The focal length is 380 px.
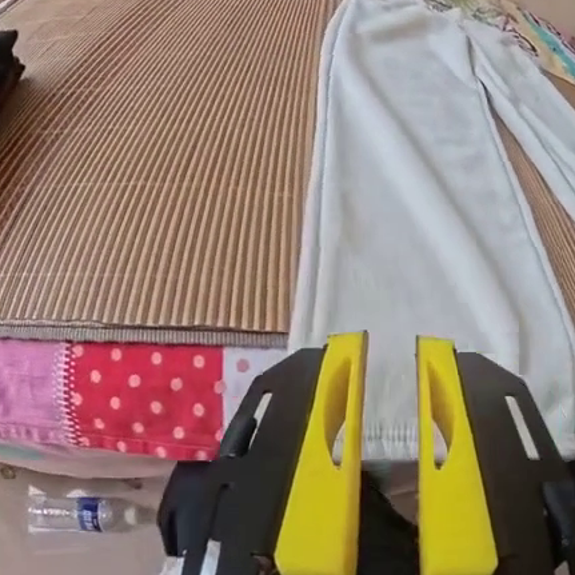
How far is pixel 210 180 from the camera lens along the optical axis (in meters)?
0.353

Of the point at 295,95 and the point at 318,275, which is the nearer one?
the point at 318,275

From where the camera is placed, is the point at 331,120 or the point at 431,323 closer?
the point at 431,323

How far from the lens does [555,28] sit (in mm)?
1095

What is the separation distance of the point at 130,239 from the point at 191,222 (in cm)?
5.3

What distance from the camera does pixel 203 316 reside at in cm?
27.1

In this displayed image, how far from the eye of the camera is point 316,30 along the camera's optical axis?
58.8 cm

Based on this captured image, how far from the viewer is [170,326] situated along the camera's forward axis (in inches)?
10.36

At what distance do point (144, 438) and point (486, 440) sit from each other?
0.245 meters

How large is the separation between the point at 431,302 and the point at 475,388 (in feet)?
0.690

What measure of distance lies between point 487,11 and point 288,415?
130.3 centimetres

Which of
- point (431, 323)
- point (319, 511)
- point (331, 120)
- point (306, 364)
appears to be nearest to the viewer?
point (319, 511)

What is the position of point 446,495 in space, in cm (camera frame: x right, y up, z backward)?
(3.0, -4.1, -6.2)

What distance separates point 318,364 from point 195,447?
186 millimetres

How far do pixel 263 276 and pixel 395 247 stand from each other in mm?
115

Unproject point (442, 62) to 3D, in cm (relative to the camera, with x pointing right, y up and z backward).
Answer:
(23.3, 39.4, -54.9)

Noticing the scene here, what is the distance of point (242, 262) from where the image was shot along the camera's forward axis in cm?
30.0

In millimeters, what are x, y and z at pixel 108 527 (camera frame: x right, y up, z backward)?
(-429, -490, -692)

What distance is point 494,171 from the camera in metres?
0.389

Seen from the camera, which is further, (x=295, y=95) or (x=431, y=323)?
(x=295, y=95)

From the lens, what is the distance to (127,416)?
0.251 m

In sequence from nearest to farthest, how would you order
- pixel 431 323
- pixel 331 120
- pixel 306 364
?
pixel 306 364, pixel 431 323, pixel 331 120

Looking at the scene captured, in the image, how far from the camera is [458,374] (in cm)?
9.4
